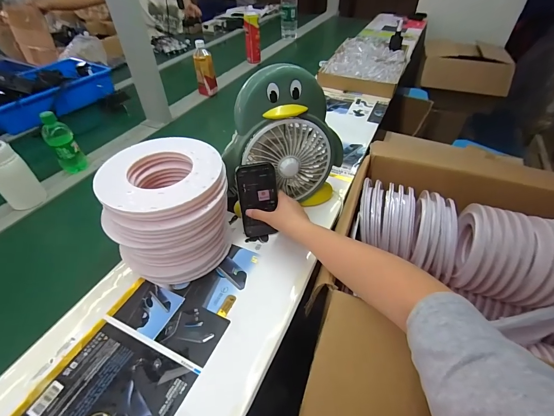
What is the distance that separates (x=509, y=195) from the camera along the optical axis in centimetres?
83.3

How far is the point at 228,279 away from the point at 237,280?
0.017 metres

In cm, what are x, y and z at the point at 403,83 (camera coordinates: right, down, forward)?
(98.2, -96.2, 225.1)

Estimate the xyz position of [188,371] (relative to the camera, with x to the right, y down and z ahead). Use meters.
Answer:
(-0.129, 0.238, 0.422)

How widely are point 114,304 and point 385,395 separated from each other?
0.452 meters

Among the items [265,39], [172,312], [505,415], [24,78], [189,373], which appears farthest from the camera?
[265,39]

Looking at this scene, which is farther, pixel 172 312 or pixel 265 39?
pixel 265 39

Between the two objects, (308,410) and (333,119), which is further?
(333,119)

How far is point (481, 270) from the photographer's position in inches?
23.79

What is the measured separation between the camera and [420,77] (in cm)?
210.2

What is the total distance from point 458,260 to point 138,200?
735 mm

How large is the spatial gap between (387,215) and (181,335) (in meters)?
0.476

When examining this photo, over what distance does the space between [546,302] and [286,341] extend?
0.545 metres

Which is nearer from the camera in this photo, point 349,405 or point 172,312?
point 349,405

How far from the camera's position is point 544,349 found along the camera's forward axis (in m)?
0.590

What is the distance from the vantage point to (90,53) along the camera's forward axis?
4.342ft

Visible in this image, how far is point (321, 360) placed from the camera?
447 mm

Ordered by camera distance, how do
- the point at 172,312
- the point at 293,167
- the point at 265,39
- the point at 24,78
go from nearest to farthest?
1. the point at 172,312
2. the point at 293,167
3. the point at 24,78
4. the point at 265,39

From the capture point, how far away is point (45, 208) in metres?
0.700

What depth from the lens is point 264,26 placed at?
7.351 ft

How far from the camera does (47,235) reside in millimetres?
702

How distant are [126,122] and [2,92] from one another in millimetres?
377

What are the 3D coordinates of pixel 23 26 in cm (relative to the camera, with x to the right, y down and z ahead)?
(-114.1, -82.0, 131.2)
